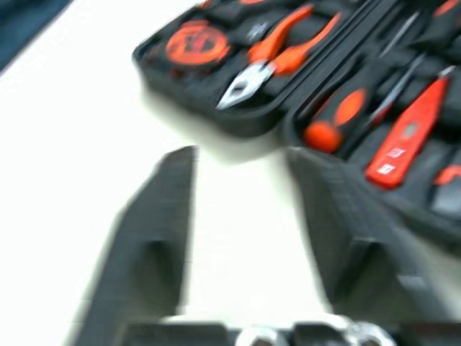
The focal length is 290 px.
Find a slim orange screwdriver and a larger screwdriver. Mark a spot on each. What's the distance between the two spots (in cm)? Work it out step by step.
Slim orange screwdriver: at (387, 169), depth: about 16.0 cm
Larger screwdriver: at (343, 111), depth: about 18.2 cm
Gap in the image plane: about 4.1 cm
Depth gap = 18.2 - 16.0 = 2.2 cm
Distance = sqrt(gap in the image plane^2 + depth gap^2) = sqrt(4.1^2 + 2.2^2) = 4.7 cm
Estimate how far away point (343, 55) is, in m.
0.22
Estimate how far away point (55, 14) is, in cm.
34.8
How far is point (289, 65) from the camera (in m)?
0.21
